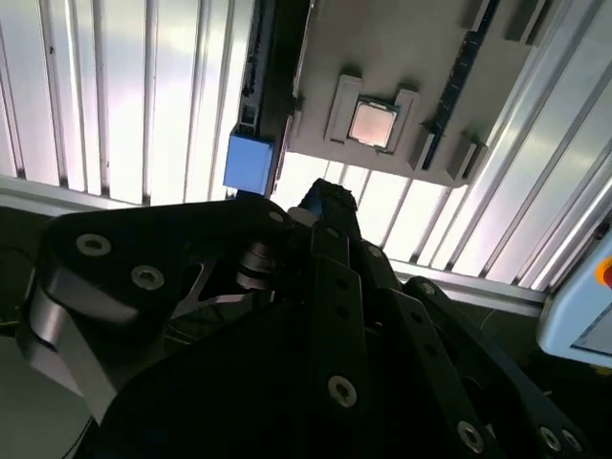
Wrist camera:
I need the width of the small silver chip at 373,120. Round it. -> Maybe 3 centimeters.
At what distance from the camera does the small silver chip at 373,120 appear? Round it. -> The depth is 31 centimeters.
